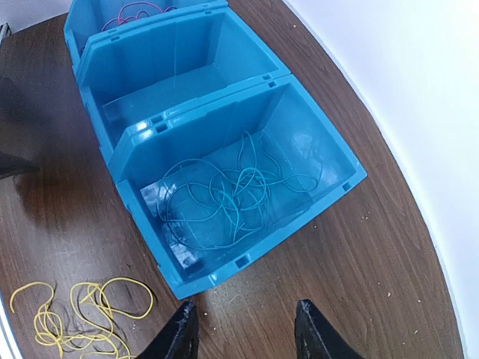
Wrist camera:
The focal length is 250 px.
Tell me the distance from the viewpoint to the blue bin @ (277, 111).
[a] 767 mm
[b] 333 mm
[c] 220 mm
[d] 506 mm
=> [b]
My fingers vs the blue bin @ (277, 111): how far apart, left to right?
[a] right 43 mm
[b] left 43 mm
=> [a]
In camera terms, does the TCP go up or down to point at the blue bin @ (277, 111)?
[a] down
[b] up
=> [b]
